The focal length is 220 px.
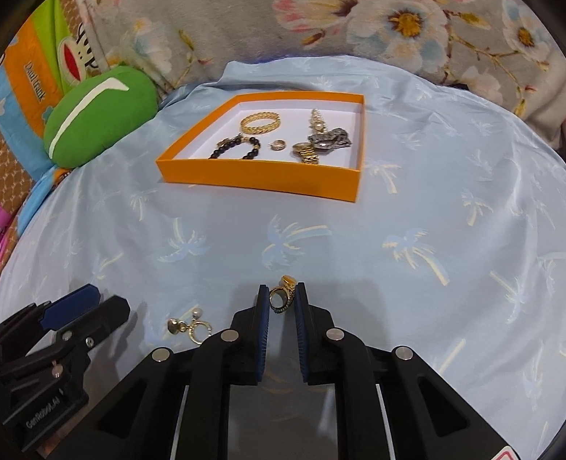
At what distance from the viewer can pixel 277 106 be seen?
0.325m

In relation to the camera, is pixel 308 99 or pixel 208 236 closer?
pixel 208 236

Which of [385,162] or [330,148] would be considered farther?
[330,148]

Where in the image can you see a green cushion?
(100, 116)

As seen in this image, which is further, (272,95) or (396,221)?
(272,95)

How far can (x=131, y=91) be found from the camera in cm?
39.3

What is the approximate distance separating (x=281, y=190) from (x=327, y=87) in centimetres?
25.6

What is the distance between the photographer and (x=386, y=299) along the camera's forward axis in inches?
4.72

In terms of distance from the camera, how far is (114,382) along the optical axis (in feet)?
0.301

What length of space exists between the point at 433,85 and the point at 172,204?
1.578ft

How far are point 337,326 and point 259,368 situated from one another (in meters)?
0.061

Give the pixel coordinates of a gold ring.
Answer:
(282, 297)

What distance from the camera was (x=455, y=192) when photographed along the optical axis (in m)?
0.169

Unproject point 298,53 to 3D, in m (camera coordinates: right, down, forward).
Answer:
(0.034, -0.381, 0.375)

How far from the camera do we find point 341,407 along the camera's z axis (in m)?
0.049

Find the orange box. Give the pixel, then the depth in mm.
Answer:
(260,174), 184 mm

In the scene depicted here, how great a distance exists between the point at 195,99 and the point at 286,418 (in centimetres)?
52.2

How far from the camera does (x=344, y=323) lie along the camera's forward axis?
11.5 centimetres

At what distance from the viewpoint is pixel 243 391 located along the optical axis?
0.095 meters

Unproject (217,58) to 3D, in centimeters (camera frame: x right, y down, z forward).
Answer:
(-15.3, -40.3, 39.9)
